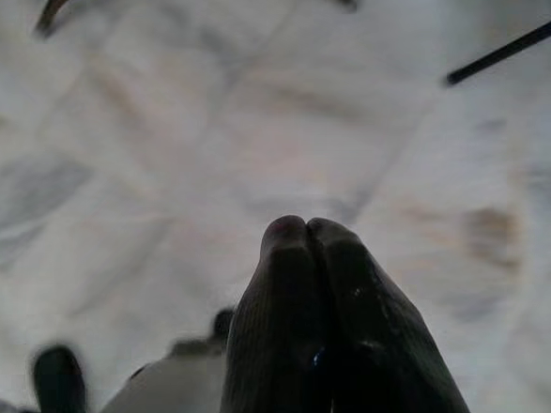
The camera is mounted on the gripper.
Quick one: depth of the spot at [325, 134]? I need it in metres.
0.717 meters
What's the camera depth reading for the spot at [208, 122]? I need it in metres.
0.714 meters
I'd like to know the distance between the spot at [325, 134] and the spot at [361, 193]. I need it in metres.
0.132 meters
how far away is the spot at [539, 125] from the camera in this shot
I need it in metres.
0.723 meters
